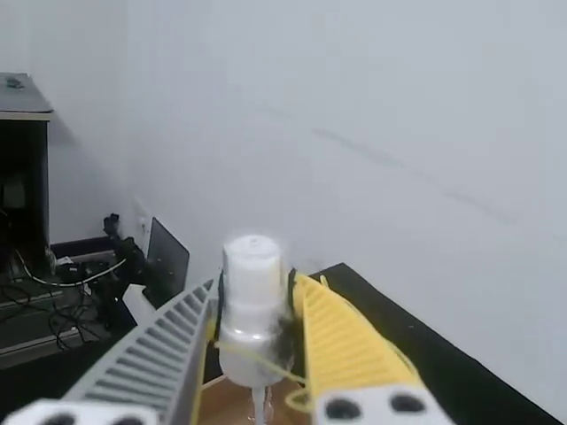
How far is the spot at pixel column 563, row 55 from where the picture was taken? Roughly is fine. 474 mm
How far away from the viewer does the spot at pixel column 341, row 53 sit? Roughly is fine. 697 mm
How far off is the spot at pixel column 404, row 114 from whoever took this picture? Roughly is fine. 636 mm
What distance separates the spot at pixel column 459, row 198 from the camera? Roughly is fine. 601 mm
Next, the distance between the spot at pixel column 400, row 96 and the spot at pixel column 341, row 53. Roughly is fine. 140 mm
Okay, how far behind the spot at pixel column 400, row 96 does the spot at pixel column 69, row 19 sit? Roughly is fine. 630 mm
